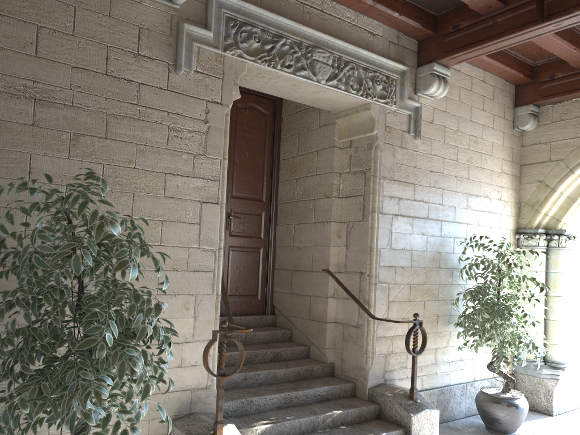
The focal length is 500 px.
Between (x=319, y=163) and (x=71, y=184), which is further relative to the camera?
(x=319, y=163)

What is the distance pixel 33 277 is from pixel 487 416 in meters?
3.51

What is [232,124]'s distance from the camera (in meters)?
4.43

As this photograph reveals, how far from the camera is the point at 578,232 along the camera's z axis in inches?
193

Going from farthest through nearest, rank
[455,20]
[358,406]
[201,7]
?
1. [455,20]
2. [358,406]
3. [201,7]

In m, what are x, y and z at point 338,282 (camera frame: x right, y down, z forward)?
(0.38, 0.32, 3.90)

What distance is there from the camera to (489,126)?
471 cm

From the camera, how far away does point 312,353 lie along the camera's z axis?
4193 millimetres

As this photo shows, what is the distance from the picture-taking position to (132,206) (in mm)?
2696

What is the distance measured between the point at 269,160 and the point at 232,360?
1.89 m

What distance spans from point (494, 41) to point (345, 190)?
59.2 inches

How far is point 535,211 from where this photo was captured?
4895mm

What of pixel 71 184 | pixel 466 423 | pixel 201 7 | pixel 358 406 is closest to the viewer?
pixel 71 184

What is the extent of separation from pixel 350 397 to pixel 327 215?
144cm

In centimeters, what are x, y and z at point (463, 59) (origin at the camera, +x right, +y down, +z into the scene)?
(134, -140, 388)

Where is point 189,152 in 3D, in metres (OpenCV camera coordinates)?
(-0.58, -0.51, 2.90)

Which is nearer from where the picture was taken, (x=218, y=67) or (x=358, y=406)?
(x=218, y=67)

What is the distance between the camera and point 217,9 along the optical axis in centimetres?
299

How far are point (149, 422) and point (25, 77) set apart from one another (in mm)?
1873

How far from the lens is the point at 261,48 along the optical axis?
3.18m

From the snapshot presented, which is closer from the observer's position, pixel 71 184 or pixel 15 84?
pixel 71 184

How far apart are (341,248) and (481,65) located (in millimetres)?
2152

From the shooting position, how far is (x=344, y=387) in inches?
149
